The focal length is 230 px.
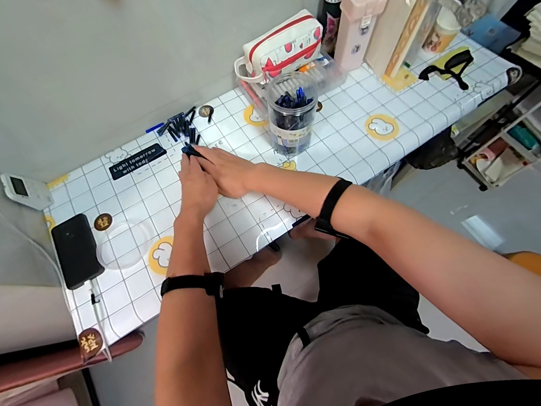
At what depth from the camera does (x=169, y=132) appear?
612 millimetres

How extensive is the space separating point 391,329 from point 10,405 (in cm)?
98.4

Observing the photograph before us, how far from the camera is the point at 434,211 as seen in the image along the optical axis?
1572 mm

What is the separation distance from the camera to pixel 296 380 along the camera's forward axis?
40.9 centimetres

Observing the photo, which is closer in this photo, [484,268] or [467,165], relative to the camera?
[484,268]

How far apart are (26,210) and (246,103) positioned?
55.9 centimetres

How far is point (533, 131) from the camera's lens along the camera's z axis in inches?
42.04

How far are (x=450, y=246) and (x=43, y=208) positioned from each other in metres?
0.779

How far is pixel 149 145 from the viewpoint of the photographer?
605 mm

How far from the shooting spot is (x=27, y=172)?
0.539 metres

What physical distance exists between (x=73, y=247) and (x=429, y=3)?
897mm

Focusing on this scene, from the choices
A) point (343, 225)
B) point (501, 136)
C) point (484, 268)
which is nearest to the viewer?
point (484, 268)

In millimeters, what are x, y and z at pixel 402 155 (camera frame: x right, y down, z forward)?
(321, -115, 570)

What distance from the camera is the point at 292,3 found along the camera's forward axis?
1.834 ft

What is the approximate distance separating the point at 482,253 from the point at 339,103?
493 millimetres

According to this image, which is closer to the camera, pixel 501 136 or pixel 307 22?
pixel 307 22

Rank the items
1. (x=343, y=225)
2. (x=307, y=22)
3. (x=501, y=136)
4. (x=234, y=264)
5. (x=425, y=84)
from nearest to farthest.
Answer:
(x=343, y=225) → (x=234, y=264) → (x=307, y=22) → (x=425, y=84) → (x=501, y=136)

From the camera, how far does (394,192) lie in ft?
5.295

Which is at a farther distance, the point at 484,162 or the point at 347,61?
the point at 484,162

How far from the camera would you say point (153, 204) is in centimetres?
53.9

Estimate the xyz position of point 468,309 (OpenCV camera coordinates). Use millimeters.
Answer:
(203, 110, 241)

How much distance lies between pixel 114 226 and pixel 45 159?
9.11 inches

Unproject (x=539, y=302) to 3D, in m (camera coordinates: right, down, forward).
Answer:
(0.241, 0.089, 0.210)
